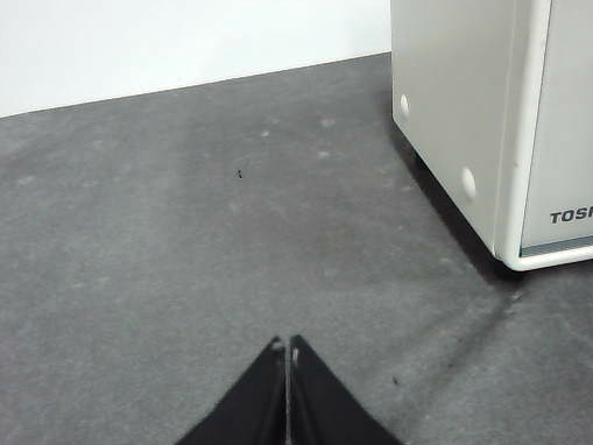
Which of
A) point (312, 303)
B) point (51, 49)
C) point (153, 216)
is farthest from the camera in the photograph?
point (51, 49)

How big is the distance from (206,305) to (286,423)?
0.212 m

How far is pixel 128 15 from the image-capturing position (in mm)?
640

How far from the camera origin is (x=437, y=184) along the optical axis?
16.04 inches

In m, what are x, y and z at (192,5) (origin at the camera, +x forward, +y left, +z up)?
(0.643, 0.126, 0.263)

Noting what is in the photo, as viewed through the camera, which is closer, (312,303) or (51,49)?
(312,303)

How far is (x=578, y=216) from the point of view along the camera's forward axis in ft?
0.862

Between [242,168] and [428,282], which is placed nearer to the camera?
[428,282]

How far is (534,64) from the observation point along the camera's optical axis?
0.715ft

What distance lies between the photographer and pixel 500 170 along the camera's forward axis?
25.6 centimetres

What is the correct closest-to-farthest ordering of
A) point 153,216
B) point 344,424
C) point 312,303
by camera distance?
point 344,424 → point 312,303 → point 153,216

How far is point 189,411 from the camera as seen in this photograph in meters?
0.257

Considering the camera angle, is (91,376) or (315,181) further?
(315,181)

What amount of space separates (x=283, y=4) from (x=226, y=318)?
1.561 ft

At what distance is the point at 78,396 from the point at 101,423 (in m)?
0.026

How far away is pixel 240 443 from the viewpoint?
84 mm

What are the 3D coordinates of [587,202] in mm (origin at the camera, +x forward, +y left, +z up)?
(258, -140, 10)

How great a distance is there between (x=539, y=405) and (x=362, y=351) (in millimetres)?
84

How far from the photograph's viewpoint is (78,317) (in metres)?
0.328

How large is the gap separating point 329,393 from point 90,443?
0.195 m

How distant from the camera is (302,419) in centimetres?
9.9

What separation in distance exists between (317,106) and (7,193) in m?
0.320

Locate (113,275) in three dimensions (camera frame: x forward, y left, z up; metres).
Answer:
(0.362, 0.126, -0.036)
